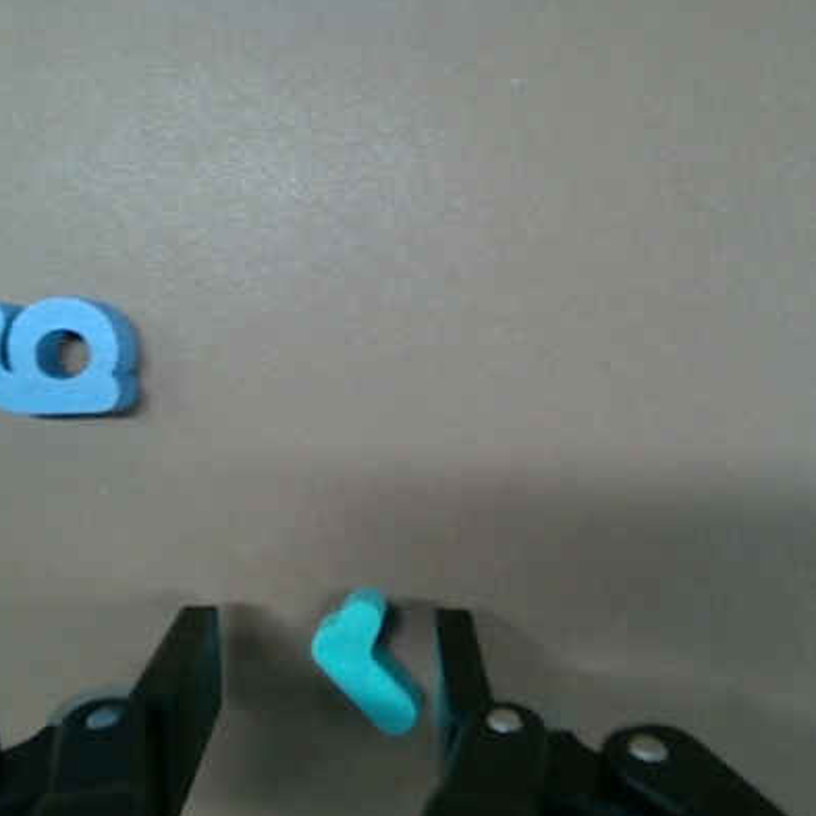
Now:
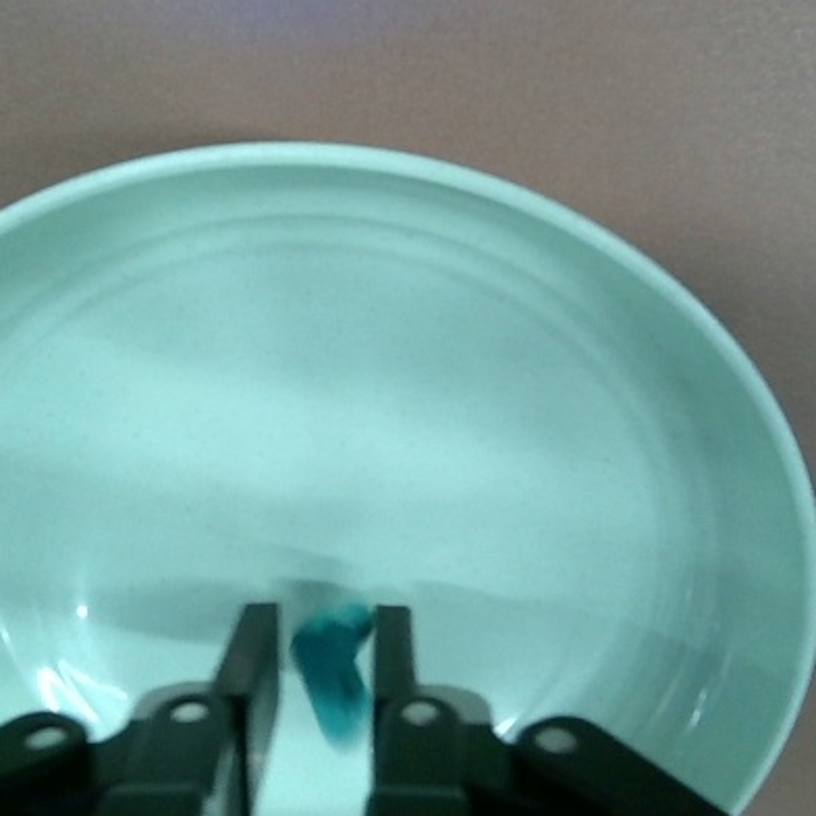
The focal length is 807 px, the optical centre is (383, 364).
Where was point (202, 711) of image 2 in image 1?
on the gripper
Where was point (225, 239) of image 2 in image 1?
out of view
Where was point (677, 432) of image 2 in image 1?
out of view
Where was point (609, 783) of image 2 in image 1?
on the gripper
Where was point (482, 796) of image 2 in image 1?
on the gripper
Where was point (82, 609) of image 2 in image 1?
out of view
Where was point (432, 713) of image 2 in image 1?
on the gripper
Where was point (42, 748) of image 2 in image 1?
on the gripper
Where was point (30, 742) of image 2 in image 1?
on the gripper
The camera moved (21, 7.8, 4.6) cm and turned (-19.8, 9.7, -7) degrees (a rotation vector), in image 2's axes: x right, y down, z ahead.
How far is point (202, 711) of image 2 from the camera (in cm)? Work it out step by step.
Match in image 1: it moves with the camera, so can't triangulate
Depth by eye ≈ 11.8 cm
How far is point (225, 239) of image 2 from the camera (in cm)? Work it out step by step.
Match in image 1: out of view, so can't triangulate
Depth by eye ≈ 14.1 cm
